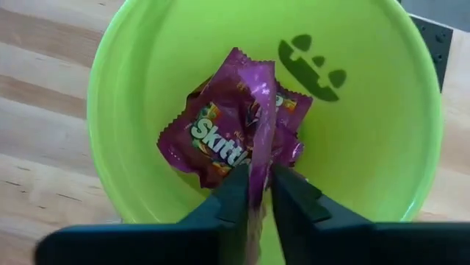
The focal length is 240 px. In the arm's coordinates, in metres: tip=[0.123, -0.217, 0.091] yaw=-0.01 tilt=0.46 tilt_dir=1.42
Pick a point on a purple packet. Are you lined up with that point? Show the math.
Purple packet: pixel (235, 132)
Where the gripper would land: (242, 165)
Gap right in the picture ≈ -0.011 m
Gap up in the picture ≈ 0.020 m
Picture right, in the arm's axes = (cos(yaw), sin(yaw)) = (cos(-0.01), sin(-0.01)) = (1.000, -0.010)
Picture up, in the arm's axes = (-sin(yaw), cos(yaw)) = (0.010, 1.000)
Move = gap right * picture right + gap up * picture up = -0.011 * (1.000, -0.010) + 0.020 * (0.010, 1.000) = (-0.011, 0.020) m
Target = tip + move = (0.123, -0.217) + (-0.011, 0.020) = (0.112, -0.197) m
Length of the move = sqrt((-0.011)^2 + 0.020^2) = 0.023 m
Lined up (within 0.02 m)? 0.023 >= 0.02, so no
